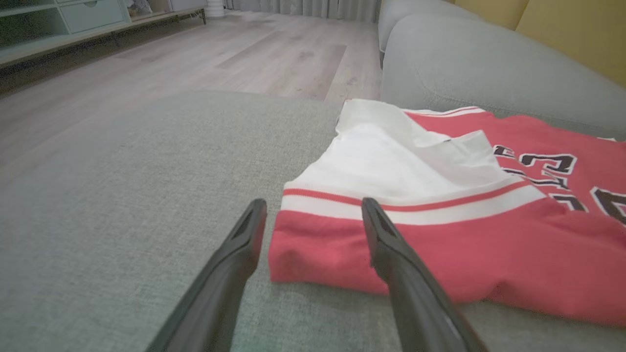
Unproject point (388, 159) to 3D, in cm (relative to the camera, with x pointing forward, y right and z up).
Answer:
(16.2, 5.1, 1.8)

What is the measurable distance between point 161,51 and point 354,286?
82.94 inches

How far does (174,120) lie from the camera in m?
0.249

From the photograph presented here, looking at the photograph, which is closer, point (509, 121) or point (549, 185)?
point (549, 185)

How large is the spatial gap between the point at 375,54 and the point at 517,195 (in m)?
2.001

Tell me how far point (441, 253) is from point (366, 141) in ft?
0.304

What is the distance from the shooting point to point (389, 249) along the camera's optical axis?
0.254 ft

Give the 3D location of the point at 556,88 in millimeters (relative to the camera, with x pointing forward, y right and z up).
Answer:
(438, 473, 190)

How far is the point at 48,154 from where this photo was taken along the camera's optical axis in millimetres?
752

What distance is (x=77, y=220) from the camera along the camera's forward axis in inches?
5.78

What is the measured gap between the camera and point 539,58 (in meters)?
0.567

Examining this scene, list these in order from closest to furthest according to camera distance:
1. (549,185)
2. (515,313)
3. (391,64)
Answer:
(515,313), (549,185), (391,64)

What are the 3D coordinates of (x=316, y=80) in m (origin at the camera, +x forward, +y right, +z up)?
(1.352, 0.024, 0.601)

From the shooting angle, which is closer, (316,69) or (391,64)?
(391,64)

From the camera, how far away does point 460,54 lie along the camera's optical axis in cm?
56.0

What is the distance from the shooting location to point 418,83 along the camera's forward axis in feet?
1.606

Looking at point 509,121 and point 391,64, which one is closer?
point 509,121

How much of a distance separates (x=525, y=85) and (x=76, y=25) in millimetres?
2049

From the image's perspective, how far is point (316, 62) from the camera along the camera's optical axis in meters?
1.594

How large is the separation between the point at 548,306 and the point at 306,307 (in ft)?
0.359

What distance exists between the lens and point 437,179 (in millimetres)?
149

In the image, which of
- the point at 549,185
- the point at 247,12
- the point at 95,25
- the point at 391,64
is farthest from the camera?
the point at 247,12

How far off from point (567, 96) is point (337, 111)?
0.476 meters
